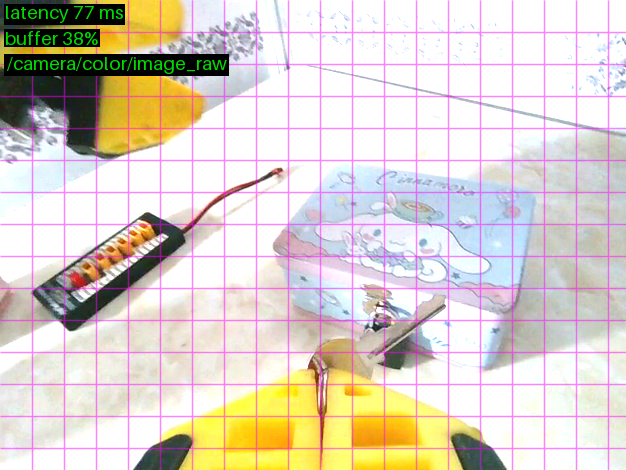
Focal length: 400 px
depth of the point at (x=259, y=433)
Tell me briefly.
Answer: Roughly 7.2 cm from the viewpoint.
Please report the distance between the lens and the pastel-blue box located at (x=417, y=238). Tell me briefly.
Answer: 29.1 cm from the camera.
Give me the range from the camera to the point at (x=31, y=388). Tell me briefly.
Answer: 33.3 cm or so.
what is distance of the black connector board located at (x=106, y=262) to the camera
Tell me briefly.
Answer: Around 40.6 cm.
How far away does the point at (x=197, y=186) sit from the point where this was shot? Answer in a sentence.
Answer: That's 52.6 cm.
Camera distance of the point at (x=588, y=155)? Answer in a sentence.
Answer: It's roughly 45.1 cm from the lens.
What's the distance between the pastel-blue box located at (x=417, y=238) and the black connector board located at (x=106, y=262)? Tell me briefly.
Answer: Roughly 30.9 cm in a straight line.
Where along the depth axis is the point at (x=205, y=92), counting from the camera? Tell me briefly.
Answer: 75.7 cm or so.
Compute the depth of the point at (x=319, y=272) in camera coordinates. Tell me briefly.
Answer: Roughly 29.1 cm.
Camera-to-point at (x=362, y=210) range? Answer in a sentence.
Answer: The point at (x=362, y=210) sits about 32.4 cm away.
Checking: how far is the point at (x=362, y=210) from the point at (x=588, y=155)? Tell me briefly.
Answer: Around 31.1 cm.
